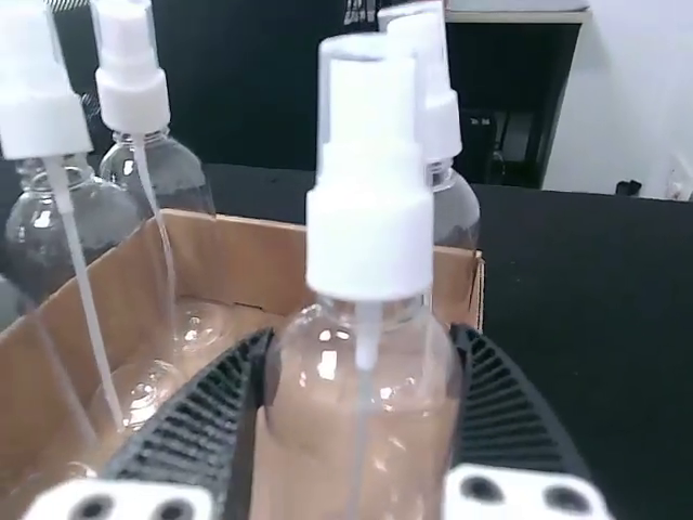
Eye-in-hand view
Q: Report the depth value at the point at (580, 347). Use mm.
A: 237
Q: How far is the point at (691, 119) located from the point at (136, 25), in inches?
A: 56.3
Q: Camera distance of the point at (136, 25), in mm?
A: 172
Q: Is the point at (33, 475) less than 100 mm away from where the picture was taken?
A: No.
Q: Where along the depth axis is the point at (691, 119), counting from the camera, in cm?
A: 121.8
